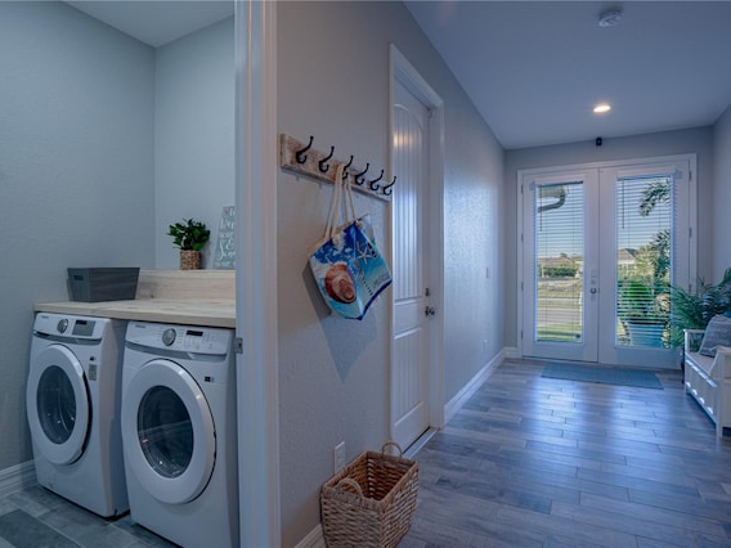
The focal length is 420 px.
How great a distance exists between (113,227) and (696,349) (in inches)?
188

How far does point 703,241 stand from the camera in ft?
14.1

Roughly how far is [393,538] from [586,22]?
2.98 meters

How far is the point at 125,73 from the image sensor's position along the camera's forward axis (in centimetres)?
268

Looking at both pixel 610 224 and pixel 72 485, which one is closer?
pixel 72 485

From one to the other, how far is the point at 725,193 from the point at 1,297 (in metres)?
5.52

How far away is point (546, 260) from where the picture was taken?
504 centimetres

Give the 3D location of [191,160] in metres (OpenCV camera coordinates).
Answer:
(-1.13, -0.74, 2.71)

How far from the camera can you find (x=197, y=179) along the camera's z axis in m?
2.68

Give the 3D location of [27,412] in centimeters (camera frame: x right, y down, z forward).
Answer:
(-167, 68, 206)

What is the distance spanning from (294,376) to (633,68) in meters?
3.37

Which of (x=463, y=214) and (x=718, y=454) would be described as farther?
(x=463, y=214)

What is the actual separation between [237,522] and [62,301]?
1.67 meters

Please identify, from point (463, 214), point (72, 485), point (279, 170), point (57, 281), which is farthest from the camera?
point (463, 214)

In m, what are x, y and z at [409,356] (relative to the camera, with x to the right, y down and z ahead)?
(0.28, 0.52, 2.62)

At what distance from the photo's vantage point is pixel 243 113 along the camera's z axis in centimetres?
134

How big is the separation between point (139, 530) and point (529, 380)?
11.6ft

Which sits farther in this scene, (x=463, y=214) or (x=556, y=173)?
(x=556, y=173)

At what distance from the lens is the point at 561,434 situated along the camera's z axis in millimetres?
2790

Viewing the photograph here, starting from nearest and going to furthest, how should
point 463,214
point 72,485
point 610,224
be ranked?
point 72,485, point 463,214, point 610,224

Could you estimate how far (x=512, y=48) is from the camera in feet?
9.29

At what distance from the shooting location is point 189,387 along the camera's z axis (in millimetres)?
1470

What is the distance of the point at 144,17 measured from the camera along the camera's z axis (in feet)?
8.35
